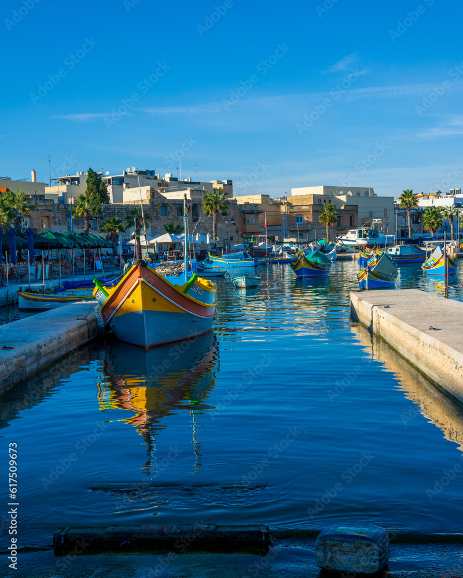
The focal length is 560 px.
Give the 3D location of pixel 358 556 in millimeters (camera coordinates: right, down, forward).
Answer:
(968, 2040, 4301)

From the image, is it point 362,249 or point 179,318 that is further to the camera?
point 362,249

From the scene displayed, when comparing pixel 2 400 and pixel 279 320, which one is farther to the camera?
pixel 279 320

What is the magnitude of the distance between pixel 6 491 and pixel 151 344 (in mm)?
9756

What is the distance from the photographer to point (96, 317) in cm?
1820

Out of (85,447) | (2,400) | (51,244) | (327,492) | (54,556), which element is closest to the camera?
(54,556)

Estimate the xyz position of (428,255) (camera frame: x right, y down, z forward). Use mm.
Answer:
(21828, -3686, 62500)

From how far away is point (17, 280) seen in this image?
3341 cm

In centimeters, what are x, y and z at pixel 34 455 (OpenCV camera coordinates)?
(-261, 221, 748)

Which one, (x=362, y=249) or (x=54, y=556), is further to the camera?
(x=362, y=249)

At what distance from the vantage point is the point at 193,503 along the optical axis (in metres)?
5.77

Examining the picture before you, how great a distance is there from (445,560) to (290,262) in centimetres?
5891

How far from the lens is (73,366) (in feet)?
46.0

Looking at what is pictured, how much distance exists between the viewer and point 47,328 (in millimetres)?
14953

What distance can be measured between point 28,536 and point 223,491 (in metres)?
1.99

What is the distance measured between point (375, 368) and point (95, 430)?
6.71m

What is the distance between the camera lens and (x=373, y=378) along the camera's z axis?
11711mm

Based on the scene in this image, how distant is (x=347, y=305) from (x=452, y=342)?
596 inches

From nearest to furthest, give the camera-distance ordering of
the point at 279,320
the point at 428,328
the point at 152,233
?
the point at 428,328
the point at 279,320
the point at 152,233

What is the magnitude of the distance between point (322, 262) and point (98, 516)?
130ft

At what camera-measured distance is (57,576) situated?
14.6 feet

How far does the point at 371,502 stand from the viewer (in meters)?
5.73

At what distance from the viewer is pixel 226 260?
55750 millimetres
